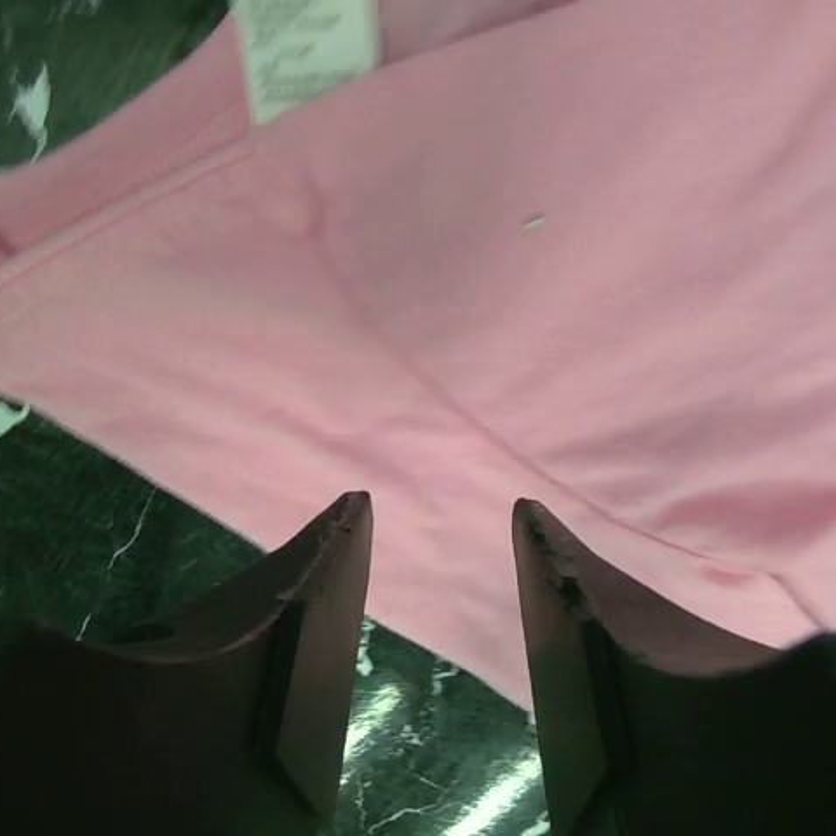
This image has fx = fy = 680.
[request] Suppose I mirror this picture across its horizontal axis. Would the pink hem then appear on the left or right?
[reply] right
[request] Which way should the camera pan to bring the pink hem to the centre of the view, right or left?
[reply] right
